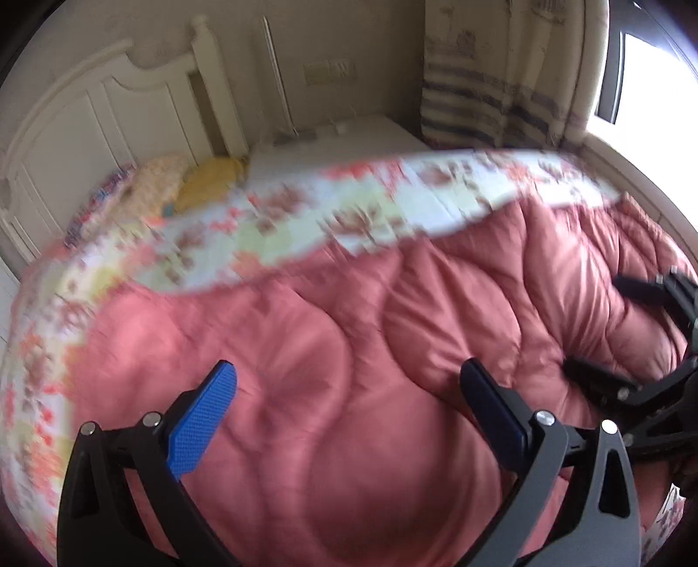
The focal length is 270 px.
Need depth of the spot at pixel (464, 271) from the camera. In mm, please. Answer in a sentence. Relative to the camera, the spot at pixel (464, 271) sits at a depth of 138 mm.
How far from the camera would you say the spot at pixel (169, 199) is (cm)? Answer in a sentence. The spot at pixel (169, 199) appears at a camera distance of 60.4 cm.
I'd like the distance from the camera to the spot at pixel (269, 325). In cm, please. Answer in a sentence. Along the camera's viewing axis, the spot at pixel (269, 325) is 13.3 cm out.
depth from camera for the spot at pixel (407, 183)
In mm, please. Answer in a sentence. The z-distance from the camera to the spot at pixel (407, 183) is 279 mm.
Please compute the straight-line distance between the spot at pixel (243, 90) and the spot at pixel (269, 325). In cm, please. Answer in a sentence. Between the spot at pixel (243, 90) and the spot at pixel (269, 325), the distance is 89.2 cm.
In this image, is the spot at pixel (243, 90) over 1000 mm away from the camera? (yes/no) no
